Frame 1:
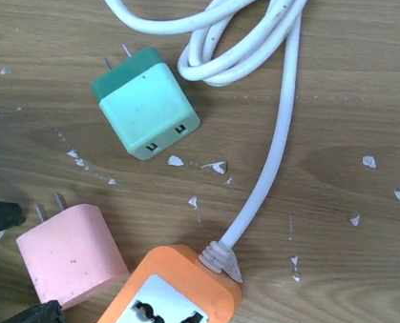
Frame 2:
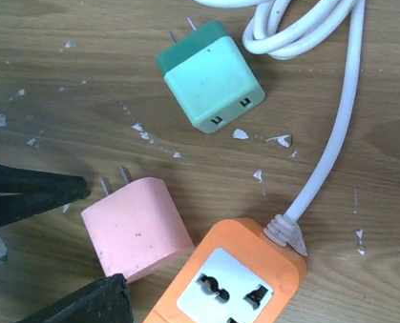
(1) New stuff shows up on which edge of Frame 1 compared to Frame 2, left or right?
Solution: right
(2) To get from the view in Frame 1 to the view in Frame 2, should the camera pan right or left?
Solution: left
